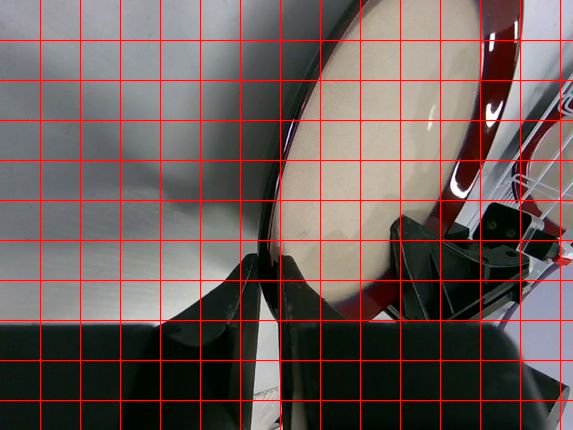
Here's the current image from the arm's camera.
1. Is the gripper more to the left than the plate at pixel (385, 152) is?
Yes
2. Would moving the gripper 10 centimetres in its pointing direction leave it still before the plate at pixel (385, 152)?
No
